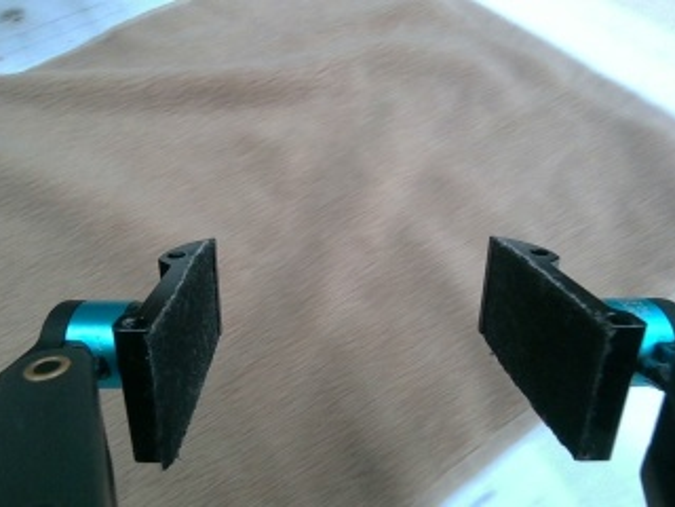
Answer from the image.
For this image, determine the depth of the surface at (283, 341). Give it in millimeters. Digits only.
185
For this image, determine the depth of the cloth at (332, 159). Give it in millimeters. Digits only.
239
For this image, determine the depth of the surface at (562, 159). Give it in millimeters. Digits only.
236
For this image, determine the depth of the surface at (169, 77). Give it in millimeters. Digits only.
279
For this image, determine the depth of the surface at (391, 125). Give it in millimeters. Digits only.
251
